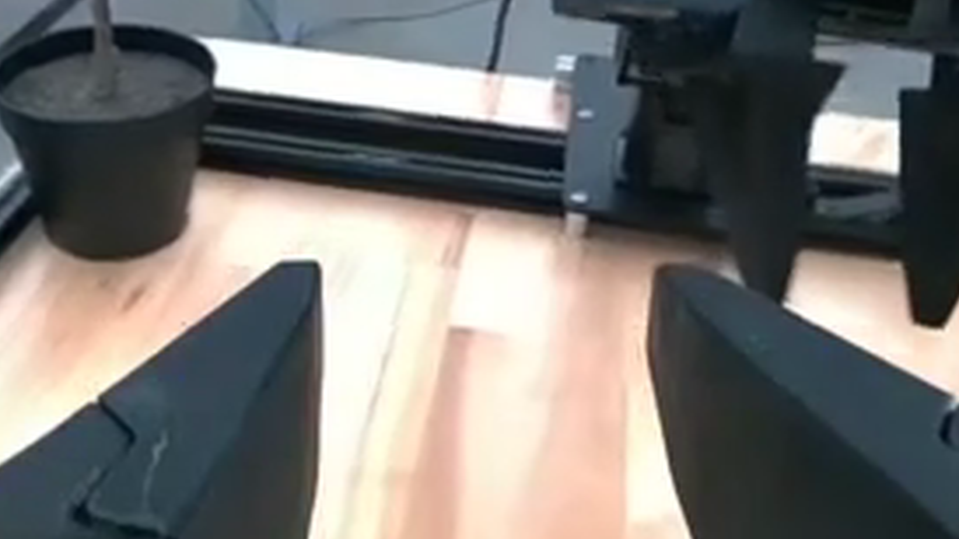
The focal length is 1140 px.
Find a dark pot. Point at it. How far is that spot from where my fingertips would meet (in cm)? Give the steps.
Where the fingertips would meet: at (496, 324), depth ≈ 11.0 cm
Dark pot: at (106, 162), depth ≈ 58.7 cm
Ahead = object depth - fingertip depth = 58.7 - 11.0 = 47.7 cm
Right of the fingertips ≈ -15.7 cm
Down from the fingertips ≈ 0.0 cm
Distance = √(ahead² + right² + down²) = √(47.7² + (-15.7)² + 0.0²) = 50.2 cm
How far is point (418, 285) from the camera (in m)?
0.620
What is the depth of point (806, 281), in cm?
63.9
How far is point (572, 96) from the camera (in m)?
0.776
